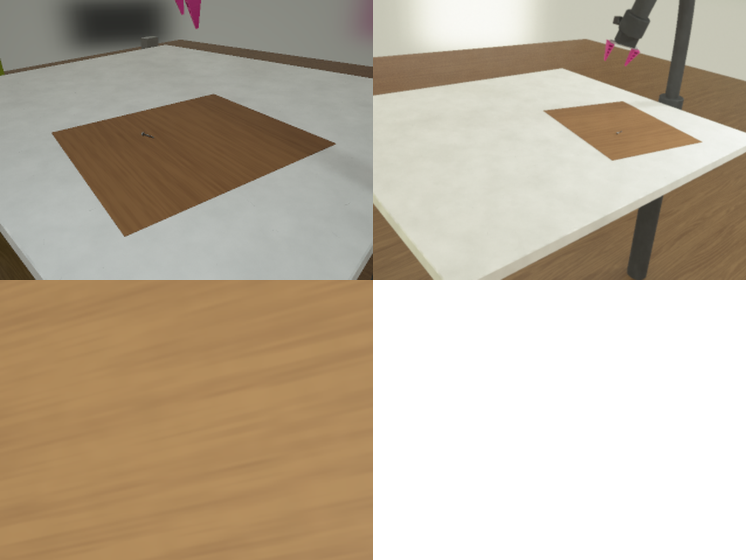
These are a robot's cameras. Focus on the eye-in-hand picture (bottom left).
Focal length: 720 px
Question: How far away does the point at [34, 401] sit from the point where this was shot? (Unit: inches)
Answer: 11.7 inches

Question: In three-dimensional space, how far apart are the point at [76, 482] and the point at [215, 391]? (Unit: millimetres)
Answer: 69 millimetres

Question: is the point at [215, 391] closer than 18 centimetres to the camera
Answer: no

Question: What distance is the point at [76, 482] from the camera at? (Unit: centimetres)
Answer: 29.9 centimetres

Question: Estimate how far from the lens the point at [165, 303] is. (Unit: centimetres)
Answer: 28.5 centimetres

